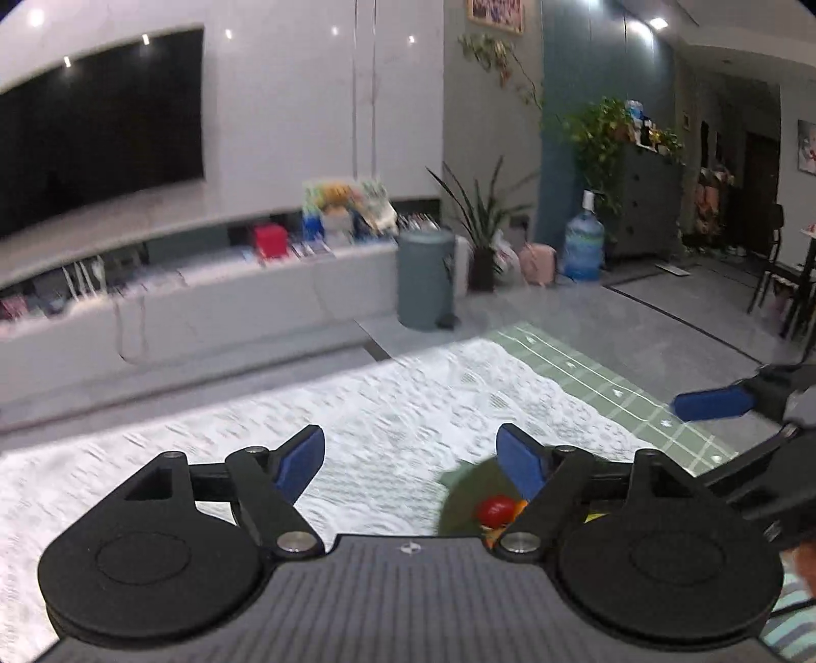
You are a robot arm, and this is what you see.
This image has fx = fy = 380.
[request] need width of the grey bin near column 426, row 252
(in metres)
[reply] Looks like 0.23m.
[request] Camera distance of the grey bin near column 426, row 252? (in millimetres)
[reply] It's roughly 1470mm from the lens.
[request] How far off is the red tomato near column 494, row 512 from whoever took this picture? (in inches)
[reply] Looks like 12in.
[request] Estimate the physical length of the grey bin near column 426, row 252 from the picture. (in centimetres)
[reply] 42cm or so.
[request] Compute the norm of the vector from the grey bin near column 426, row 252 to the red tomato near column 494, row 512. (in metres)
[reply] Close to 1.27m.
